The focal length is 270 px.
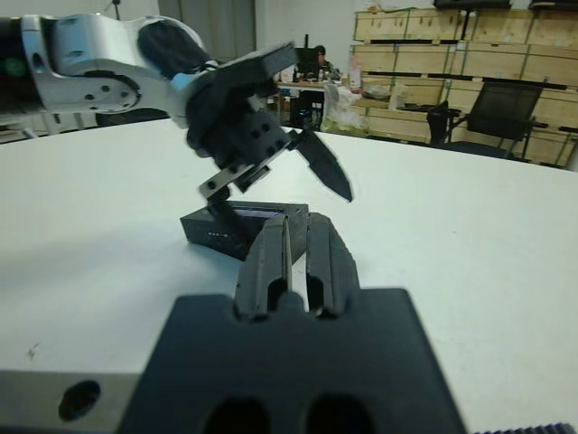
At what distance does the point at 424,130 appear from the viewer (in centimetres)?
243.9

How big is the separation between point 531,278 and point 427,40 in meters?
3.083

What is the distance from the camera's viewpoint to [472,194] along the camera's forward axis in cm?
39.5

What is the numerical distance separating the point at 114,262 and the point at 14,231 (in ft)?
0.472

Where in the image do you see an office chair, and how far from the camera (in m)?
[493, 112], 2.085 m

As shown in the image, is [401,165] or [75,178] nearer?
[75,178]

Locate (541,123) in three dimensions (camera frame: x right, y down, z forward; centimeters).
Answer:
(198.3, -88.6, 214.0)

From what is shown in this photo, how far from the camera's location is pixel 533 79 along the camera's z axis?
207.7 cm

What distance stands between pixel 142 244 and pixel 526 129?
8.442ft

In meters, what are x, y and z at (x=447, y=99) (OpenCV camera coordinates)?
(1.392, -1.234, 2.496)

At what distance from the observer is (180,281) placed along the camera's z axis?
0.710 feet

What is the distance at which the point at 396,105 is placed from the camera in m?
2.758

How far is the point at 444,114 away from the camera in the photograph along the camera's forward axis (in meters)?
2.073

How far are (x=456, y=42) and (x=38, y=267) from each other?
3.161 meters

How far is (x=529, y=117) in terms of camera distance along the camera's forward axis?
191.6 centimetres

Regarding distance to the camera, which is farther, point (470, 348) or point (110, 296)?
point (110, 296)

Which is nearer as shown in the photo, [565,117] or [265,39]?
[565,117]

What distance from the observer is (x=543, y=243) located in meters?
0.285

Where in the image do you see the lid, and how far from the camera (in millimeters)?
[242, 224], 225 millimeters
